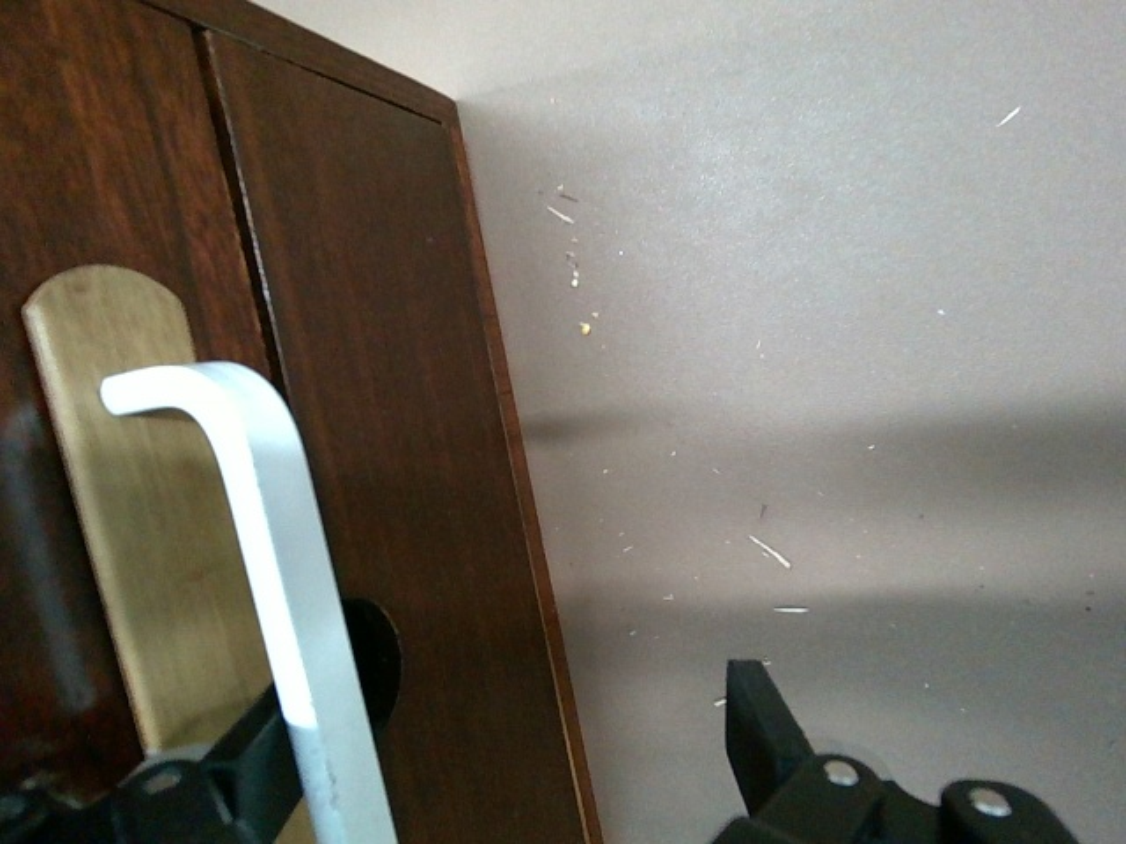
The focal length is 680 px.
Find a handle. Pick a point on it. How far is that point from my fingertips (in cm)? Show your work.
Where the fingertips would meet: at (525, 687), depth ~ 16.4 cm
Handle: at (240, 412), depth ~ 11.6 cm
Forward = object depth - fingertip depth = 11.6 - 16.4 = -4.8 cm
Right of the fingertips ~ -4.6 cm
Down from the fingertips ~ -6.5 cm
Total distance = sqrt(forward**2 + right**2 + down**2) = sqrt((-4.8)**2 + (-4.6)**2 + (-6.5)**2) = 9.3 cm
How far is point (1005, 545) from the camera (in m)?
0.210
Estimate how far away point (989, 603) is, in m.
0.215
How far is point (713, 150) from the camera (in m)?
0.222
